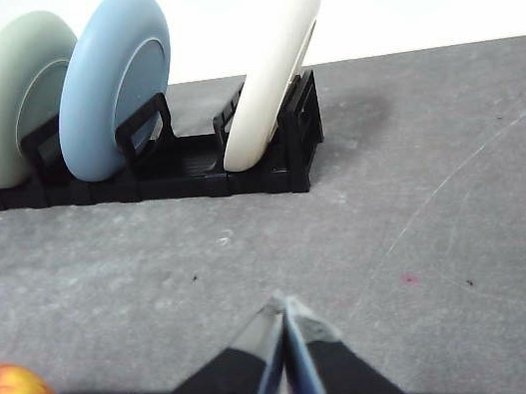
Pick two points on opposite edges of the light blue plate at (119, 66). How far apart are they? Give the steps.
Actual size ~ 17.5 cm
Edges: (68, 167), (155, 3)
Size in the image = sqrt((155 - 68)**2 + (167 - 3)**2) = 186 px
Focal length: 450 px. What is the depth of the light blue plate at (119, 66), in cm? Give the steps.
Depth = focal length * actual size / size in the image = 450 * 17.5 / 186 = 42.3 cm
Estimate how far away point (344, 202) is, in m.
0.396
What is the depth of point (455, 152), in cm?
43.0
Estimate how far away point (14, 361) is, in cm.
31.0
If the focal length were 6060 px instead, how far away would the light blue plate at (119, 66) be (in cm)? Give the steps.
Depth = focal length * actual size / size in the image = 6060 * 17.5 / 186 = 570.2 cm
